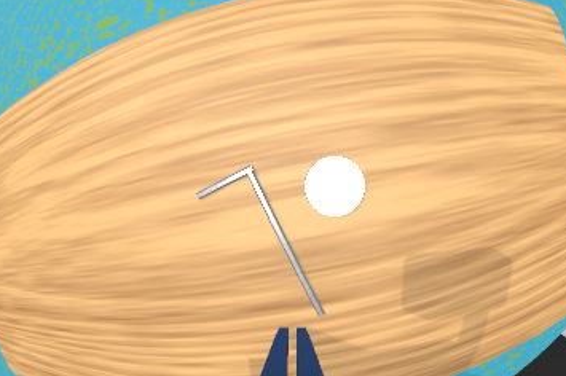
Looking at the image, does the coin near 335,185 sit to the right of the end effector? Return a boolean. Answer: true
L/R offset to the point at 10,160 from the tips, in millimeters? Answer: left 184 mm
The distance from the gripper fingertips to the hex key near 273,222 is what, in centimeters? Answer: approx. 5.2 cm
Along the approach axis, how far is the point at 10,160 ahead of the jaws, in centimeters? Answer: approx. 0.5 cm
